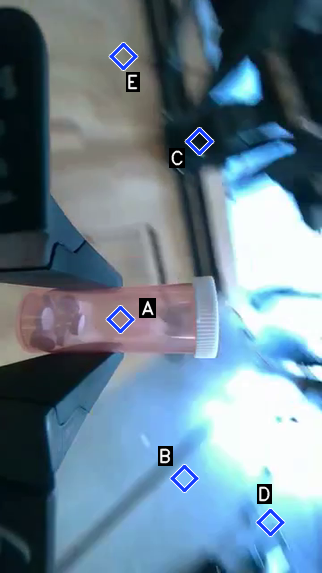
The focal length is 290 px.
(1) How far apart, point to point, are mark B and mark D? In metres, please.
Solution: It's about 1.6 m.
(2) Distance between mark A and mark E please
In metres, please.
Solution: Around 0.7 m, point to point.
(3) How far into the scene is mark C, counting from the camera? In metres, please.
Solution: Somewhere near 0.6 m.
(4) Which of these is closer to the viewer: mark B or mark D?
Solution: Mark B is closest.
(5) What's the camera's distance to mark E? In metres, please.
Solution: Depth: 0.6 m.
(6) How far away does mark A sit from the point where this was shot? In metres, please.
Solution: 0.1 m or so.
